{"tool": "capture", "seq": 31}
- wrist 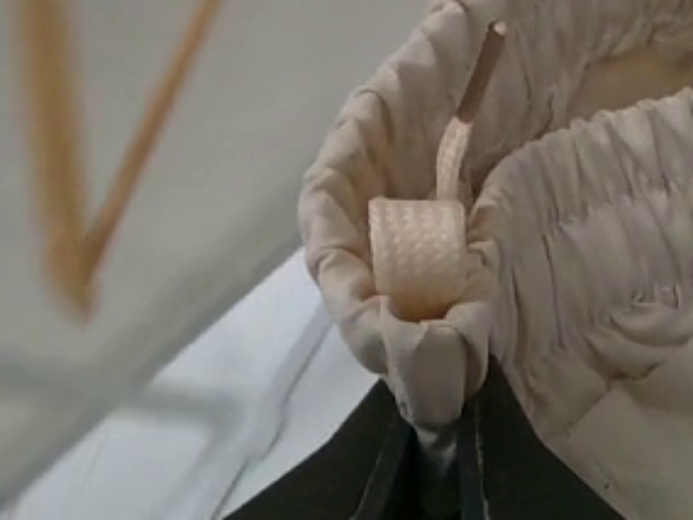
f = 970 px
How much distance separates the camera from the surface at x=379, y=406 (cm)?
12.1

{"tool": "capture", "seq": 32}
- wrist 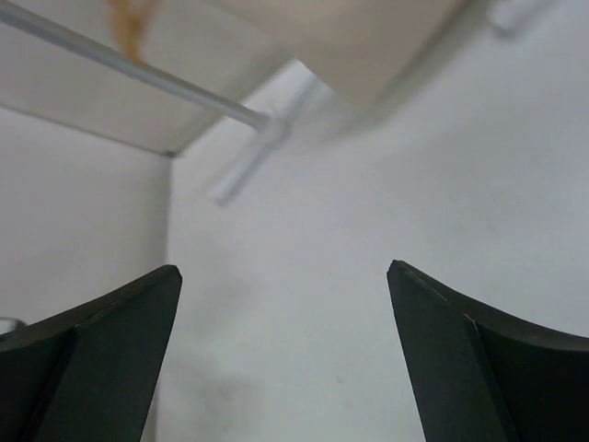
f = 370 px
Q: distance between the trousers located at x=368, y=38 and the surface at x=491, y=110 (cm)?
13.7

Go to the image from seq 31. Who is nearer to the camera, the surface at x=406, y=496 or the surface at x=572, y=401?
surface at x=406, y=496

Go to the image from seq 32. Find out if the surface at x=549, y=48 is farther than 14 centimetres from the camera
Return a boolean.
true

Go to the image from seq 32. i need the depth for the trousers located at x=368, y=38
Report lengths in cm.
35.4

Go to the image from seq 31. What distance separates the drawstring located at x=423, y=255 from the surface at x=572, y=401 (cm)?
5.9

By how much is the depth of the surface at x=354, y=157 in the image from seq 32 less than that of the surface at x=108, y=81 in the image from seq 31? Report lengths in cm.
17.8

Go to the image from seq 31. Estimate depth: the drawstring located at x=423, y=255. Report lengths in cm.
12.6

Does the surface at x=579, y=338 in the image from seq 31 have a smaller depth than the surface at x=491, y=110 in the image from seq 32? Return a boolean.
true

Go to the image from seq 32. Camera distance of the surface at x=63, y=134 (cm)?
82.5

